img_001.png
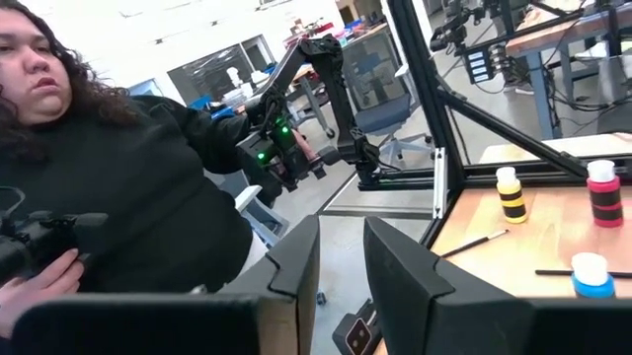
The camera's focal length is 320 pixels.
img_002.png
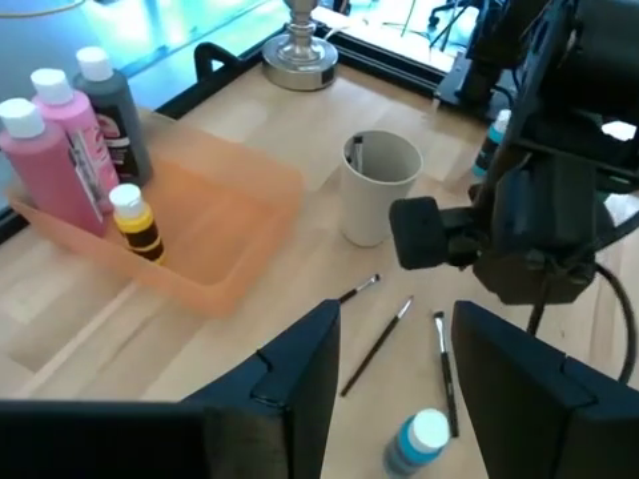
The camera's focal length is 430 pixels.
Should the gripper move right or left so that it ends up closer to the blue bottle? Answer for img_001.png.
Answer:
right
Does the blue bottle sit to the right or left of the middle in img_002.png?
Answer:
right
